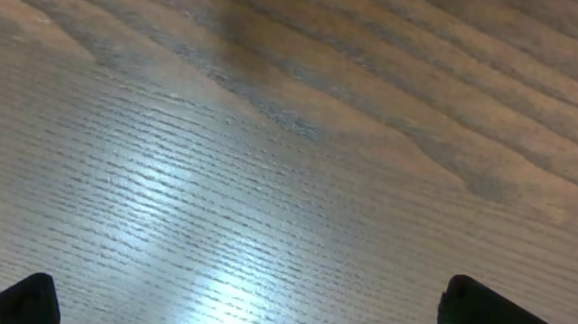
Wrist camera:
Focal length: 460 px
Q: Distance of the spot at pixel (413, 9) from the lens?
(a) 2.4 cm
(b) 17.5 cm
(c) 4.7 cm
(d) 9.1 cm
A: (b)
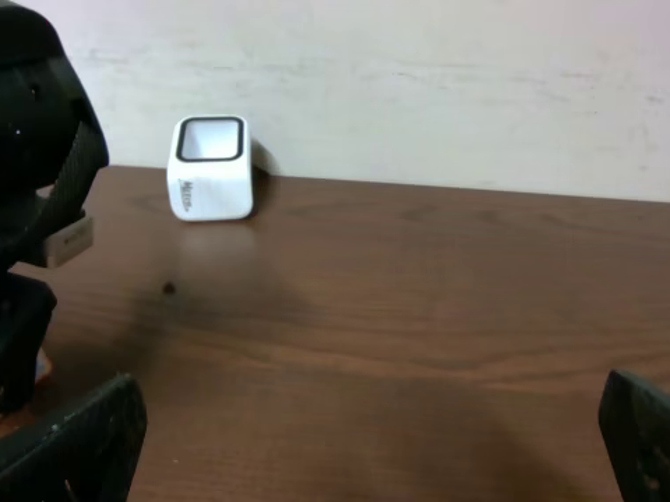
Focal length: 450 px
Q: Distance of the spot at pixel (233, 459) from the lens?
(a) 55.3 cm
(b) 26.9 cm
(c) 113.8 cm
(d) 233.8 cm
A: (b)
